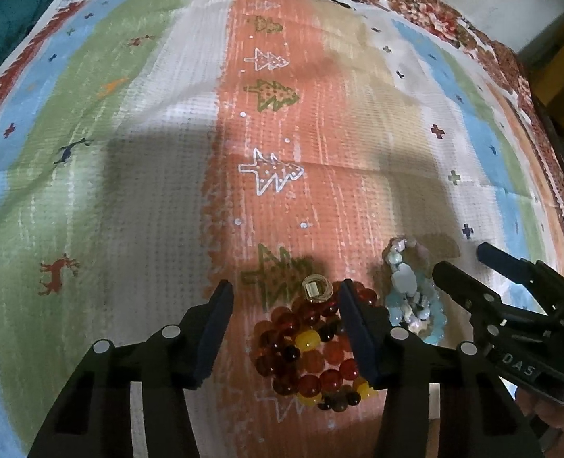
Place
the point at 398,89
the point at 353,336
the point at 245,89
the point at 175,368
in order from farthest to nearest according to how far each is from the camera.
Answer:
the point at 398,89 > the point at 245,89 > the point at 353,336 > the point at 175,368

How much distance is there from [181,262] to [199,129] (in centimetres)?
8.7

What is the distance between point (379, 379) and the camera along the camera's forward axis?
62 mm

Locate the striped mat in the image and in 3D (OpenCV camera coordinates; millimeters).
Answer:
(120, 200), at (-97, -17, 126)

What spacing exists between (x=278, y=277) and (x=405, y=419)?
0.105 metres

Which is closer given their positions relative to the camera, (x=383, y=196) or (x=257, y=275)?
(x=257, y=275)

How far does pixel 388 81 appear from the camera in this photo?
240 millimetres

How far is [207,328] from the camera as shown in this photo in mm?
83

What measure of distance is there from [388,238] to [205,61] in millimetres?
212

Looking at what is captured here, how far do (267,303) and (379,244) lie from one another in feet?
0.284

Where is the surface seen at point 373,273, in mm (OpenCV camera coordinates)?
(60, 29, 154)

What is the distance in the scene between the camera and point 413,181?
19.0 cm

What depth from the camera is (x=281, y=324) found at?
12.9 cm

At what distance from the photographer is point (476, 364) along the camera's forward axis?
5.3 cm

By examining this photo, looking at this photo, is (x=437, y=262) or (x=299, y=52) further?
(x=299, y=52)

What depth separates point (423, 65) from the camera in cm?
28.5

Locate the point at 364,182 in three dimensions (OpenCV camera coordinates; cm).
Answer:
(6.1, -3.4, 17.3)

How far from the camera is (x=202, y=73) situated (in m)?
0.171
